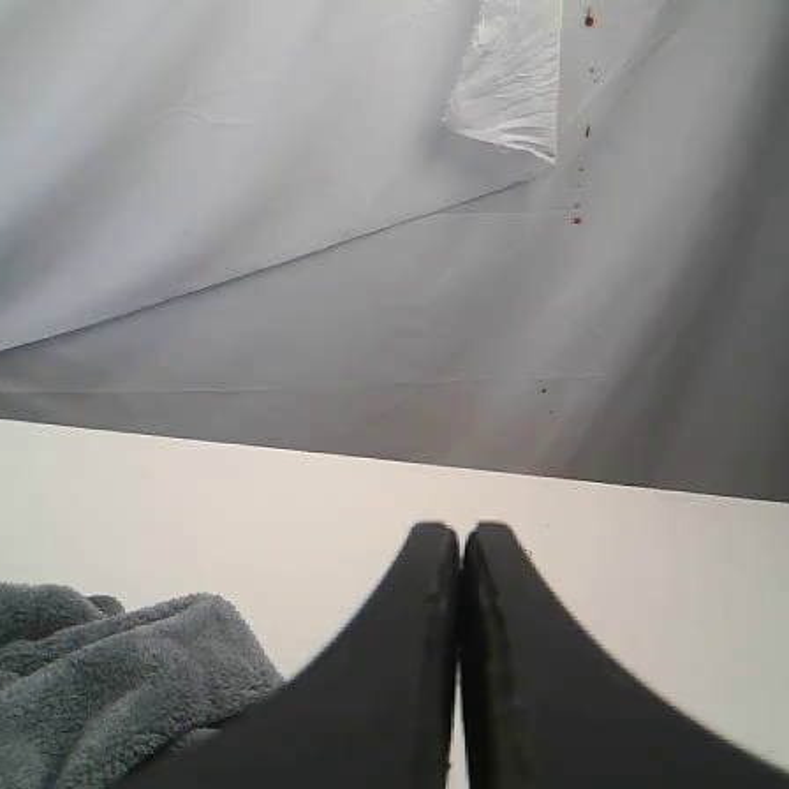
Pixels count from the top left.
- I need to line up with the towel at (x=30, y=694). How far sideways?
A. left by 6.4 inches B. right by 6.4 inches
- A
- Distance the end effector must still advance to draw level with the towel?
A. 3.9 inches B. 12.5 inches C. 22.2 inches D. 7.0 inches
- D
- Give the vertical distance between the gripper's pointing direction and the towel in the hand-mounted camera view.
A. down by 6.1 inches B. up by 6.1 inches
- A
